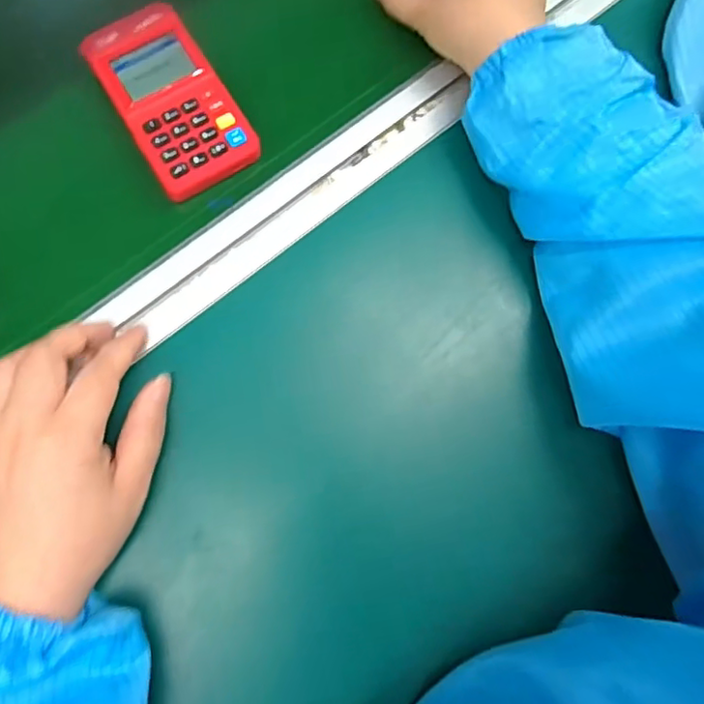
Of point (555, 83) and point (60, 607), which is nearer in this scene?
point (60, 607)

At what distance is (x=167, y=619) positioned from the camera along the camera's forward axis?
344mm

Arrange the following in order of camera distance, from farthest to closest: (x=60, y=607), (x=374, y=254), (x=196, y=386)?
1. (x=374, y=254)
2. (x=196, y=386)
3. (x=60, y=607)

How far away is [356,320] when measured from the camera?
396mm

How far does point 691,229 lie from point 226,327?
0.253 metres

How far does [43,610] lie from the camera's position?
28.2cm

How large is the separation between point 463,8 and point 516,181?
4.66 inches

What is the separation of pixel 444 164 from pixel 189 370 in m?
0.214

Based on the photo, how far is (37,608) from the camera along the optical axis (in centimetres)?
28.1

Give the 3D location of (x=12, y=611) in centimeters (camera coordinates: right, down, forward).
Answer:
(-15.8, 11.8, 27.7)

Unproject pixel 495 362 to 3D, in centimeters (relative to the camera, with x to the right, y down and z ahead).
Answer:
(8.4, 0.3, 38.8)

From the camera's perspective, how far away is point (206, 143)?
0.375 m

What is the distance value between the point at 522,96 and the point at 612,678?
286 millimetres

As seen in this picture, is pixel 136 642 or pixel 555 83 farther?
pixel 555 83

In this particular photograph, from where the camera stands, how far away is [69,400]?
297 mm

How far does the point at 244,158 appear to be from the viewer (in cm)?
37.8

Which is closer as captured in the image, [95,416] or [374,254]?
[95,416]

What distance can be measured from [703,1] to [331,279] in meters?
0.313

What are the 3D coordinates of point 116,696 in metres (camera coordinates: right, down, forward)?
(-0.111, 0.158, 0.290)

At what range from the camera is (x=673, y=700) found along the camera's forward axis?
0.735 feet

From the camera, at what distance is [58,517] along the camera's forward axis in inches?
11.13

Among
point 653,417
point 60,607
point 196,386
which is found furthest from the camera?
point 196,386

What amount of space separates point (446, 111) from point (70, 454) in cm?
32.2
